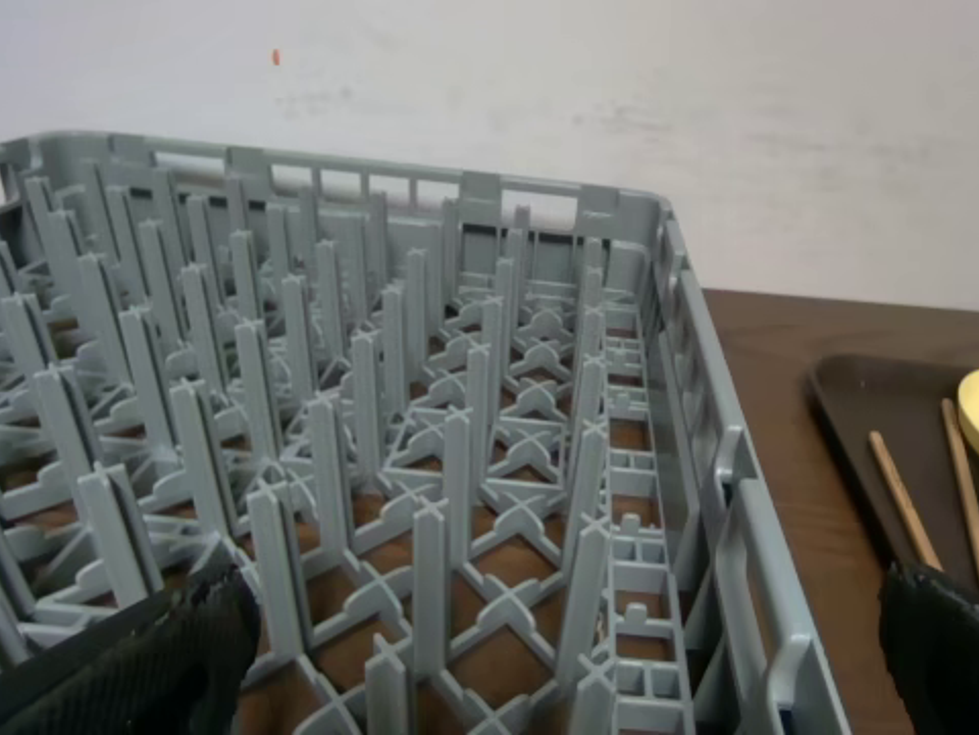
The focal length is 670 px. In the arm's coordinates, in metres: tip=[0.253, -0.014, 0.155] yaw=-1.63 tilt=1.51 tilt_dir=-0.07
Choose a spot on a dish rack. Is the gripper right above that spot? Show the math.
Dish rack: pixel (149, 348)
Where the gripper would land: below the picture
Offset right in the picture ≈ -0.186 m
Offset up in the picture ≈ 0.208 m
Picture right, in the arm's axes = (cos(yaw), sin(yaw)) = (cos(-1.63), sin(-1.63)) = (-0.059, -0.998)
Picture up, in the arm's axes = (-sin(yaw), cos(yaw)) = (0.998, -0.059)
Move = offset right * picture right + offset up * picture up = -0.186 * (-0.059, -0.998) + 0.208 * (0.998, -0.059) = (0.219, 0.173) m
Target = tip + move = (0.253, -0.014) + (0.219, 0.173) = (0.472, 0.159) m
Length of the move = sqrt(0.219^2 + 0.173^2) = 0.279 m
Lined up (within 0.02 m)? 0.279 >= 0.02, so no
